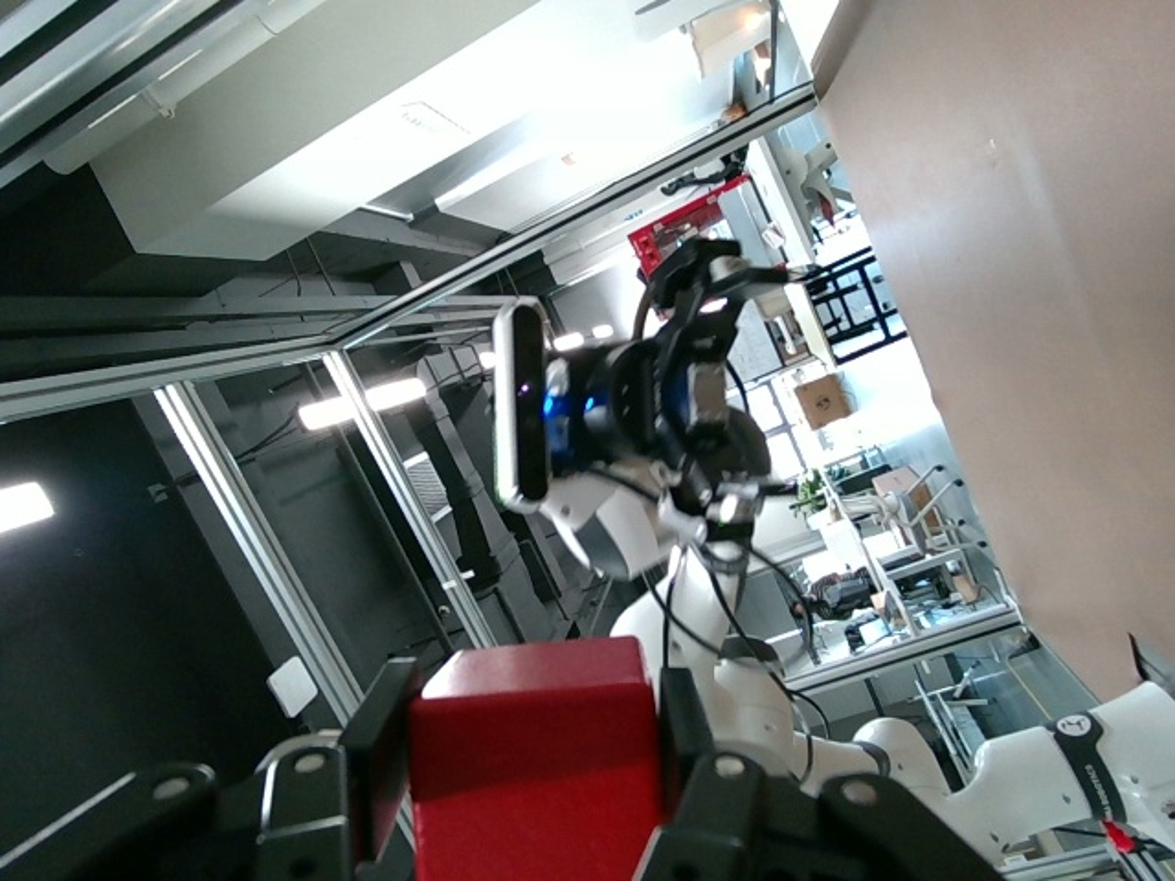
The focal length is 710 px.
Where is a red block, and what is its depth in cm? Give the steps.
Position in the image: (537, 760)
Endpoints: (411, 765), (657, 758)
Span in pixels = √((657 − 411)² + (765 − 758)²) = 246 px
Real span ≈ 4.8 cm
Distance from the camera = focal length × real span / span in pixels = 710 × 4.8 / 246 = 13.9 cm
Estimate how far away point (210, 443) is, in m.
1.160
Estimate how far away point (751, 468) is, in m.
0.447
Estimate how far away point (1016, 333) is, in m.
0.897
